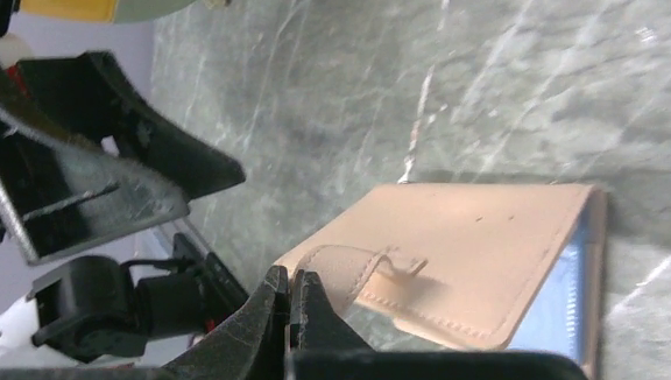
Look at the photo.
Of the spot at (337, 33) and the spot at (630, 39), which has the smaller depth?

The spot at (630, 39)

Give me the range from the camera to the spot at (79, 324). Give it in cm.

39.8 cm

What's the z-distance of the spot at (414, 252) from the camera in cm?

19.2 cm

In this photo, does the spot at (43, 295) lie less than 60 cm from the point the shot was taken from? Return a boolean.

True

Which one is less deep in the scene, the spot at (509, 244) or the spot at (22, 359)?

The spot at (509, 244)

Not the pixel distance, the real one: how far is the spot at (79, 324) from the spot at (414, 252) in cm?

32.6 cm

